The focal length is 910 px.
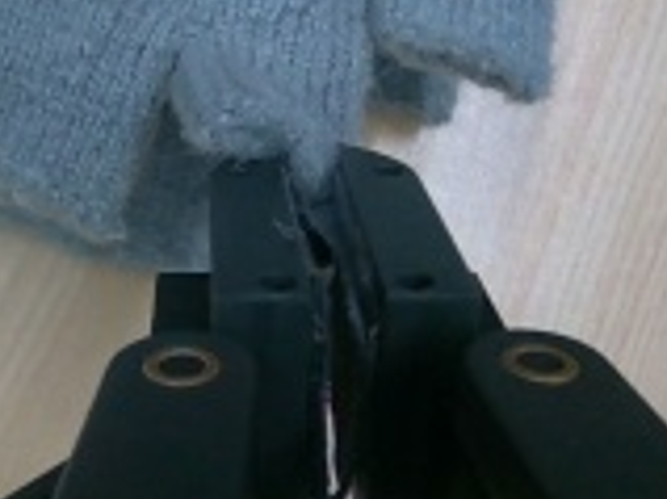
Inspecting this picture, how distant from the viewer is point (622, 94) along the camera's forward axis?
0.175 metres

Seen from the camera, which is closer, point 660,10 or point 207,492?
point 207,492

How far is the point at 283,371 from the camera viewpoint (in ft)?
0.275

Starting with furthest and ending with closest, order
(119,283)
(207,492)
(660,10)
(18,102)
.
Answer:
(660,10) > (119,283) > (18,102) > (207,492)

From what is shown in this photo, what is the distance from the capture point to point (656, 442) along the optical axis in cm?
6.9

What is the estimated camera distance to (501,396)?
7.4 cm

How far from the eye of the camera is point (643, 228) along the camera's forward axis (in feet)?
0.575

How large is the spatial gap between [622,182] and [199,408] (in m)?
0.125

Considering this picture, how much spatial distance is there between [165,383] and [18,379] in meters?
0.084

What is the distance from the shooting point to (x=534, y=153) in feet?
0.560

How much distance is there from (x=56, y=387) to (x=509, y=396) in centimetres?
9.7

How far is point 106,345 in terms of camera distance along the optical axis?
0.495 ft

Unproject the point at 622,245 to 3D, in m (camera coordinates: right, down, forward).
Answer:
(0.053, -0.001, 0.174)

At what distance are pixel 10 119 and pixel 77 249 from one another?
1.63 inches

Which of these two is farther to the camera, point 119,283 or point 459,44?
point 119,283

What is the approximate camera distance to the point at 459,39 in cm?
12.8

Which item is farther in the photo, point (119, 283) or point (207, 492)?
point (119, 283)

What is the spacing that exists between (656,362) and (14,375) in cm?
11.6

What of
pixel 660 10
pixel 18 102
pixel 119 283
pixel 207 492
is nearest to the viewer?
pixel 207 492

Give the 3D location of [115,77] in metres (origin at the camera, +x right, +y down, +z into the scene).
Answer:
(-0.029, -0.023, 0.117)

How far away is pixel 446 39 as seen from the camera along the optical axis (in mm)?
127

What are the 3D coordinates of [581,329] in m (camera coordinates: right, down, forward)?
(0.045, 0.015, 0.172)

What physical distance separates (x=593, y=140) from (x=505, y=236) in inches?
0.99
